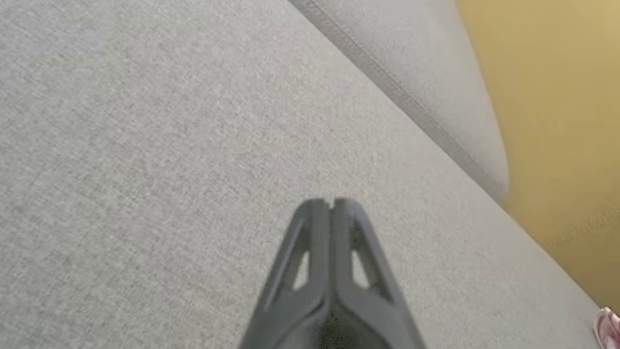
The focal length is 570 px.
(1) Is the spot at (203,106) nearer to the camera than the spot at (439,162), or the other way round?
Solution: the spot at (203,106)
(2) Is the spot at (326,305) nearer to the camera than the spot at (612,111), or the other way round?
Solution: the spot at (326,305)
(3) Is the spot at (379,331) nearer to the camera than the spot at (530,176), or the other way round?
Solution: the spot at (379,331)
